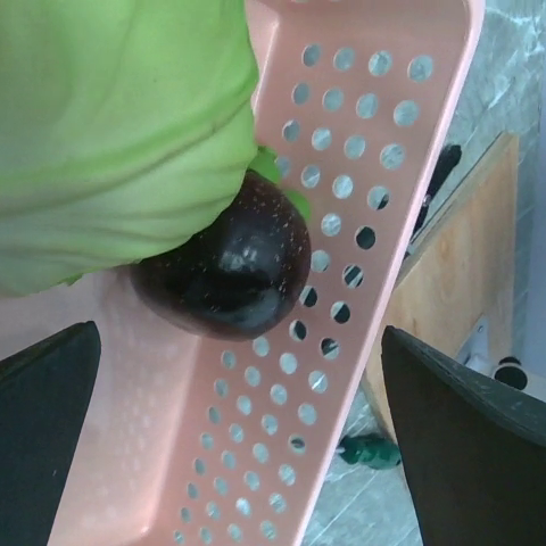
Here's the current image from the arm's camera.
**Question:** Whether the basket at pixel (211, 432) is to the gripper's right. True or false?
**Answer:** False

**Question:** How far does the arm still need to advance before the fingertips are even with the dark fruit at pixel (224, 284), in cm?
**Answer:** 1.4 cm

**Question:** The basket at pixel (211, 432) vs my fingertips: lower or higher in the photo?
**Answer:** Lower

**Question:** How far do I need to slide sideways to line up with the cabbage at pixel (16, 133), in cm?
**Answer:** Left by 2.9 cm

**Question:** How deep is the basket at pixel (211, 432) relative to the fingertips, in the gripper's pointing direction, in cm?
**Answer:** 0.9 cm

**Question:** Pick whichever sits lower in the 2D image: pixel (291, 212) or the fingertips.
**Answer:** The fingertips

